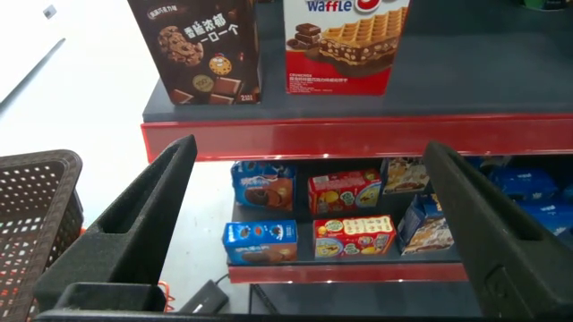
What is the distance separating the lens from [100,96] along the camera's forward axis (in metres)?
1.481

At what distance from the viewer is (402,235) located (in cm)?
55.7

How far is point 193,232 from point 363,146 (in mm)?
965

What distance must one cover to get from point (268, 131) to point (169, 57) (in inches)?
4.13

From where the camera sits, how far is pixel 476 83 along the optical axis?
293 millimetres

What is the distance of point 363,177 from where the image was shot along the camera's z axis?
0.600 m

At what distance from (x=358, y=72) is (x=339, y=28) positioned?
0.154 ft

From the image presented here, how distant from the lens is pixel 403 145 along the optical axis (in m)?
0.286

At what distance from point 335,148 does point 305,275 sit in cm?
36.9

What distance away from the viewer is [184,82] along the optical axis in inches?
10.31

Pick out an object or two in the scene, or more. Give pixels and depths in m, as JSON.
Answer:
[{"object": "brown cookie box", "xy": [199, 49], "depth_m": 0.237}, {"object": "wafer box", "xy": [345, 45], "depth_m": 0.243}, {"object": "dark basket", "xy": [36, 215], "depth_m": 0.353}]

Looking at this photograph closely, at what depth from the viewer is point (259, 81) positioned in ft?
0.874

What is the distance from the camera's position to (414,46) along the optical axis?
0.335 m

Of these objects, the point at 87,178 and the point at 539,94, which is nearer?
the point at 539,94

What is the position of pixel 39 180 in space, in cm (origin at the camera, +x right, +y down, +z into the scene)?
(-28.0, 1.7, 32.9)

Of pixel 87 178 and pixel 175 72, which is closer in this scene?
pixel 175 72

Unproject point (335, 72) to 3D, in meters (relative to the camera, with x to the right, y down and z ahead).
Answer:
(0.045, -0.083, 0.264)

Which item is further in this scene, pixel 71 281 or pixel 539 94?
pixel 539 94
